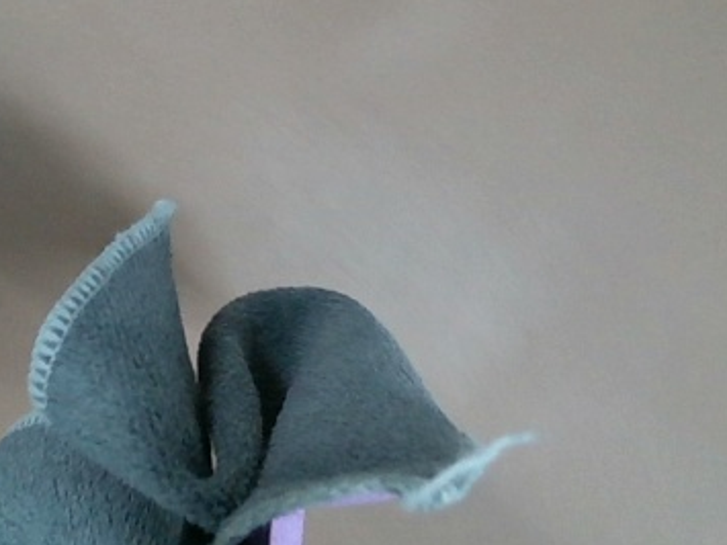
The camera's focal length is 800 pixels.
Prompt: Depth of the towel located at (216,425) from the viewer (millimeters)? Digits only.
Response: 160

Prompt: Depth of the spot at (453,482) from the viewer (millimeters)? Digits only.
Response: 145

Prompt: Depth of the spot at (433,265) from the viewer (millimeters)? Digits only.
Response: 484

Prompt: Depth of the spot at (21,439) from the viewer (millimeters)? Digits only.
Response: 161

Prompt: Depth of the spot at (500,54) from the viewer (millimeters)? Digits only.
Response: 473

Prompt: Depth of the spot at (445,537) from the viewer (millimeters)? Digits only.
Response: 517

